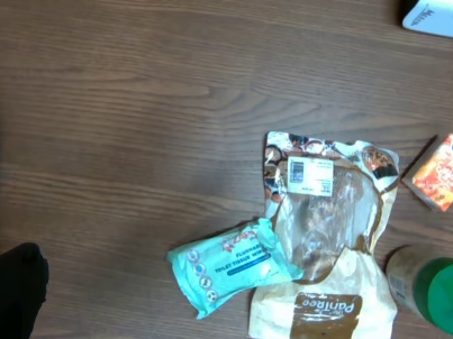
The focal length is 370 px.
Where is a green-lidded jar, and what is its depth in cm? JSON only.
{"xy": [425, 273], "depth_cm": 34.6}
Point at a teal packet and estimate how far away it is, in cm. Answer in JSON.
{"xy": [227, 264], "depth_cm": 37.4}
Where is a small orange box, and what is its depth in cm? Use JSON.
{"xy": [437, 177], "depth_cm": 40.2}
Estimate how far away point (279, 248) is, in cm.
39.1
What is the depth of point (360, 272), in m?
0.389
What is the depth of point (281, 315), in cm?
38.4
